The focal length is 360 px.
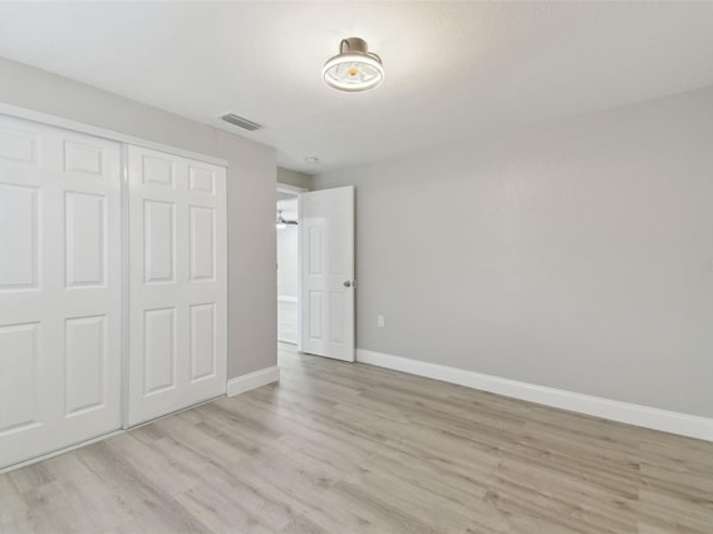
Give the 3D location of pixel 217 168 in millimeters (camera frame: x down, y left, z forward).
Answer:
(-889, 1254, 3195)

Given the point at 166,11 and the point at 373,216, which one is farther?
the point at 373,216

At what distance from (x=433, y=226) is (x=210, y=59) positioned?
2579mm

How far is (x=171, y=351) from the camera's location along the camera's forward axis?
9.45 feet

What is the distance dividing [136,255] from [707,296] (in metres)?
4.12

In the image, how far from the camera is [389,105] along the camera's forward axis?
9.10 feet

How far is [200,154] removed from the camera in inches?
120

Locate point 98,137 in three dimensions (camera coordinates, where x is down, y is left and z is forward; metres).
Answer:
(-0.91, 1.81, 2.46)

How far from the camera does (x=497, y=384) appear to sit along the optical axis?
11.3 ft

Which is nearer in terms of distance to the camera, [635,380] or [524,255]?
[635,380]

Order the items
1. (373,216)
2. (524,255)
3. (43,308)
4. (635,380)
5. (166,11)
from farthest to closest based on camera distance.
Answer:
(373,216), (524,255), (635,380), (43,308), (166,11)

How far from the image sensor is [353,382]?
12.1 ft

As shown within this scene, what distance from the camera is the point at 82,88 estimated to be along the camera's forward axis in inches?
93.4

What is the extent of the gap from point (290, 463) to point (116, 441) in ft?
4.17

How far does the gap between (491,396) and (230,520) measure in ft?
8.14

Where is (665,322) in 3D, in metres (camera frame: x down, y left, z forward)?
(0.41, -2.27, 2.71)

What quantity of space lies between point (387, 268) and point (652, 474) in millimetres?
2777

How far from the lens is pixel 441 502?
1867 mm

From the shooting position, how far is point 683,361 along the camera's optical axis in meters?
2.65

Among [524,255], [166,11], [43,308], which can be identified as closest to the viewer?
[166,11]

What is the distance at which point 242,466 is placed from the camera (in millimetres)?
2157

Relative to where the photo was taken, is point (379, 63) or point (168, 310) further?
point (168, 310)

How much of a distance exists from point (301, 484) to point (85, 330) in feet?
5.83
